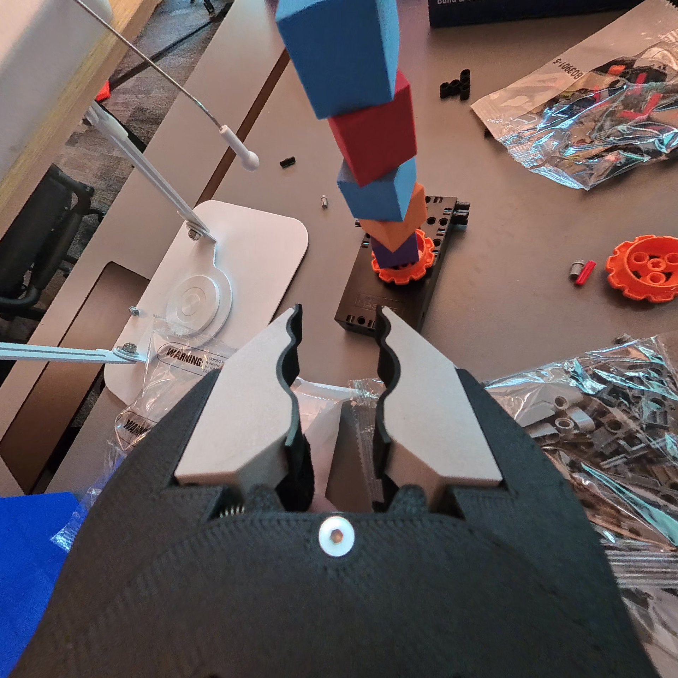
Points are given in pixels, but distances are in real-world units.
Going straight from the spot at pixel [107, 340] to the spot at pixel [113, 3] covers 286 mm.
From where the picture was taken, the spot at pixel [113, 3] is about 130 mm away.
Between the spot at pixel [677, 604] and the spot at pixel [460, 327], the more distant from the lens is the spot at pixel [460, 327].
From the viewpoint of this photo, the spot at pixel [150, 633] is 39 mm away.
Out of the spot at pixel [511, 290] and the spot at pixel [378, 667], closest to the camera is the spot at pixel [378, 667].
